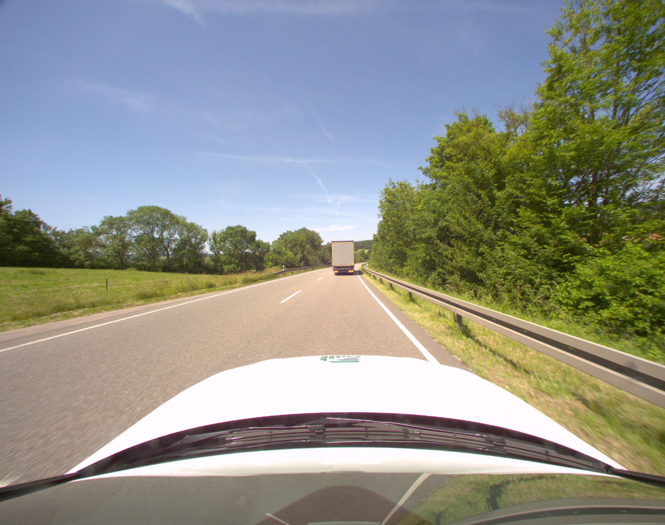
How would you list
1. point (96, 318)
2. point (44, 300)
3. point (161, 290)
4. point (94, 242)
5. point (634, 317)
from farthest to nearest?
point (94, 242), point (161, 290), point (44, 300), point (96, 318), point (634, 317)

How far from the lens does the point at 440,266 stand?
1428cm

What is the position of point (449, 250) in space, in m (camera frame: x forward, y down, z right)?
(11.83, -0.50, 5.36)

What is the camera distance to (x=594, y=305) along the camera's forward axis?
20.3ft

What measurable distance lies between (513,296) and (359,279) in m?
14.7

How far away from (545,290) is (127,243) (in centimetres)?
9590

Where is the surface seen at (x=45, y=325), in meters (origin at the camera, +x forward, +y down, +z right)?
(6.45, 1.64, -7.56)

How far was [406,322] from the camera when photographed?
6.22 metres

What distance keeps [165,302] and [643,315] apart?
14016 millimetres

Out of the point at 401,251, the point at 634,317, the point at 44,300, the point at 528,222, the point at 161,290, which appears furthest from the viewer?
the point at 401,251

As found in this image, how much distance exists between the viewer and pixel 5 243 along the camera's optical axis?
63135mm

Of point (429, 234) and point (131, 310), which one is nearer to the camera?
point (131, 310)

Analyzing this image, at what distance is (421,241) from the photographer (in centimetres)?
1539

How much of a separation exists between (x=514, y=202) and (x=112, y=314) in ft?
46.8

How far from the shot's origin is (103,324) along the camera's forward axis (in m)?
6.41

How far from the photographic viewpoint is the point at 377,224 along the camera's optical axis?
29.6 meters

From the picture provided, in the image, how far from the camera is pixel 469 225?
10.1 m

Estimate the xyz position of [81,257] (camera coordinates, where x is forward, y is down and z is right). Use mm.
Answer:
(75642, -985, -77574)

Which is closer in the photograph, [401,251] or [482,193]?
[482,193]

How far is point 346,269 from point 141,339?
23.3m

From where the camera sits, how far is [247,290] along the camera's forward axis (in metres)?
14.3

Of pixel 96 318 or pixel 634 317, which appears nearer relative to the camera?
pixel 634 317

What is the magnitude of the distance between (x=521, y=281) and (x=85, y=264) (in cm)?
10622
